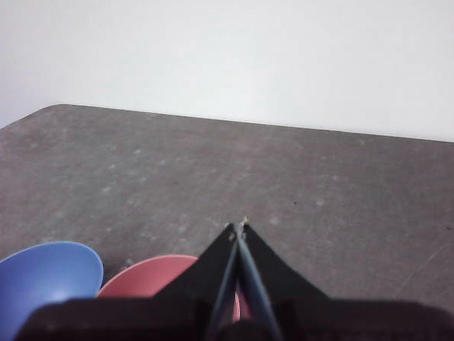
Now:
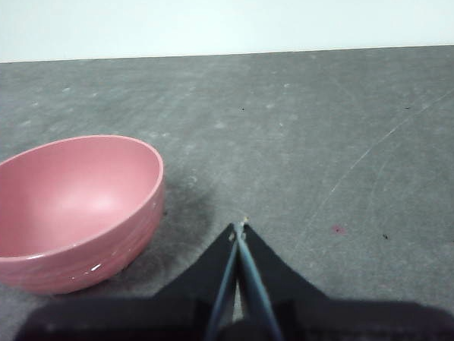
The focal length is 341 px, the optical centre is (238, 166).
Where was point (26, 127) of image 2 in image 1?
[106, 195]
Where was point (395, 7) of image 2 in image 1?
[446, 106]
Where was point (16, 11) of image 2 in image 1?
[96, 66]
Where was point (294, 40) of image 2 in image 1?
[345, 121]
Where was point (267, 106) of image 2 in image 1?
[318, 203]
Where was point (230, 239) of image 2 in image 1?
on the gripper
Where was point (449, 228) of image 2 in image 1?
out of view
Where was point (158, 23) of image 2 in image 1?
[221, 92]
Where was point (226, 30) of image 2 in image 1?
[282, 105]
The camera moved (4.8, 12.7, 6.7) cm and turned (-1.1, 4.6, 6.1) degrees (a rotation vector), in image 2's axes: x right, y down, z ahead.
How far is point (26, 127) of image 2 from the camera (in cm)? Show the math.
Same point in image 1: (106, 195)
Lens distortion: small
Without the rotation = (106, 195) rotated by (1.1, -4.6, -6.1) degrees = (77, 205)
Shift in y = 205 - 127 = 78 px
Pixels from centre = 205 - 166 = 39 px
Depth = (focal length · move down - pixels from centre · move ahead) / shift = (341 · 12.7 - 39 · 6.7) / 78 = (4330.7 - 261.3) / 78 = 4069.4 / 78 = 52.2 cm
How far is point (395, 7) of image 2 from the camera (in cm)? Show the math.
Same point in image 1: (446, 106)
Lens distortion: small
Without the rotation = (446, 106) rotated by (1.1, -4.6, -6.1) degrees = (403, 82)
Shift in y = 82 - 7 = 75 px
Pixels from centre = 82 - 166 = -84 px
Depth = (focal length · move down - pixels from centre · move ahead) / shift = (341 · 12.7 - (-84) · 6.7) / 75 = (4330.7 - (-562.8)) / 75 = 4893.5 / 75 = 65.2 cm
